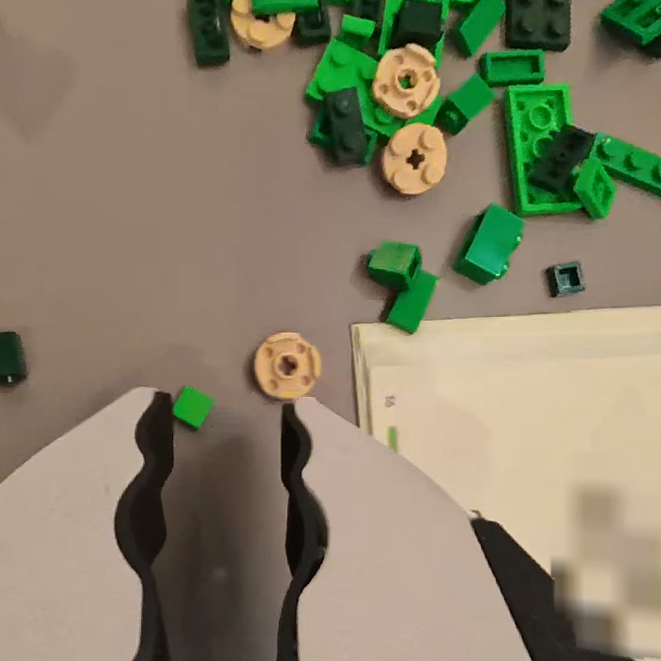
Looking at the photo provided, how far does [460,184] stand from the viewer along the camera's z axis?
18.8 cm

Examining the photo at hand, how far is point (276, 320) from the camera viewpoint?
168 mm

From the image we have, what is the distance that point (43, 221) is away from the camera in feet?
0.52

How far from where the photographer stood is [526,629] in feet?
0.25

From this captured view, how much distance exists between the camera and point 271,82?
18.1 centimetres

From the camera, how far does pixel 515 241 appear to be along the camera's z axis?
0.18 metres

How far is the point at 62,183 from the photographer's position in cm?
16.2

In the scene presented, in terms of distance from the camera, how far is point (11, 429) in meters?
0.15

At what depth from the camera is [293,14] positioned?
0.18 meters
